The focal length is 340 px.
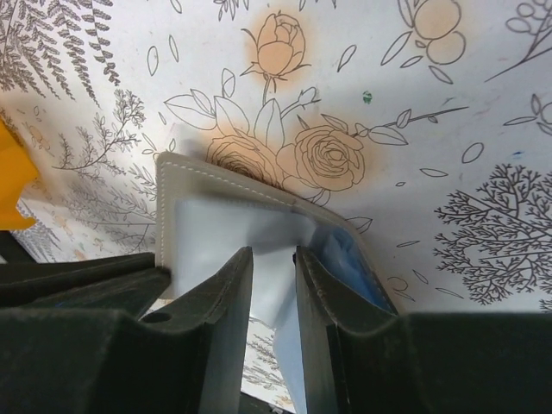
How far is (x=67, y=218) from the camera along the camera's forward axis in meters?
0.27

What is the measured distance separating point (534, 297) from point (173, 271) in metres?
0.16

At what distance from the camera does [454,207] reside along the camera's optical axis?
4.24 inches

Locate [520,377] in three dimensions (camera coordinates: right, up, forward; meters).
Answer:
(0.022, -0.015, 0.030)

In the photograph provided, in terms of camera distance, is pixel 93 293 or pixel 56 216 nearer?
pixel 93 293

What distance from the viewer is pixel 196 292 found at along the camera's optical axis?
9.3 centimetres

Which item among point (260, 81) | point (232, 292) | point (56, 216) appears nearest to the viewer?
point (232, 292)

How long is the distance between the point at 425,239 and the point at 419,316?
0.312 feet

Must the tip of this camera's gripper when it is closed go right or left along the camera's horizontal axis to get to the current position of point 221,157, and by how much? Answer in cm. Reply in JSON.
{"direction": "left", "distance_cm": 2.2}

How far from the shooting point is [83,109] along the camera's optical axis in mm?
170

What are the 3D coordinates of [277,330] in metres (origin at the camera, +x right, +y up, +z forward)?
(0.000, -0.064, 0.181)

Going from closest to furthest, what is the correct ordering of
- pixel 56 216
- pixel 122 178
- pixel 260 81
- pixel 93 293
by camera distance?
pixel 260 81 → pixel 93 293 → pixel 122 178 → pixel 56 216

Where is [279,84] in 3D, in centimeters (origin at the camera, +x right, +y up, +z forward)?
(0.1, 4.1, 11.1)

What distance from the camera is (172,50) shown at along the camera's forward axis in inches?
4.84

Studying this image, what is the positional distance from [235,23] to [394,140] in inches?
2.42

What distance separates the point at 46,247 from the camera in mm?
342

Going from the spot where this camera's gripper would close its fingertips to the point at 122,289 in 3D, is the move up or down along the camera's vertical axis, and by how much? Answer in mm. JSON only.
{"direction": "down", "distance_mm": 18}

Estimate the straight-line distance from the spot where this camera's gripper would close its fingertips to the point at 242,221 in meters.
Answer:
0.02

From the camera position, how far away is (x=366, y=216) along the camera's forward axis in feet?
0.42

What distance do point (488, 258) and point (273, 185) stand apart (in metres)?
0.08

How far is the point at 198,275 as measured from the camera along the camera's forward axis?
184 millimetres

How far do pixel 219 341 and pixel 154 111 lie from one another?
4.43 inches

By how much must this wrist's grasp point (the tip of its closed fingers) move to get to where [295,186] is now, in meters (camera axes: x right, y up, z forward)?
(0.009, 0.029, -0.015)

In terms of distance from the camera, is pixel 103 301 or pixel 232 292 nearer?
pixel 232 292

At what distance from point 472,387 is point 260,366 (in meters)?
0.26

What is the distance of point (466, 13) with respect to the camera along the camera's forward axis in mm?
78

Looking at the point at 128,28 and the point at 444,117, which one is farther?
the point at 128,28
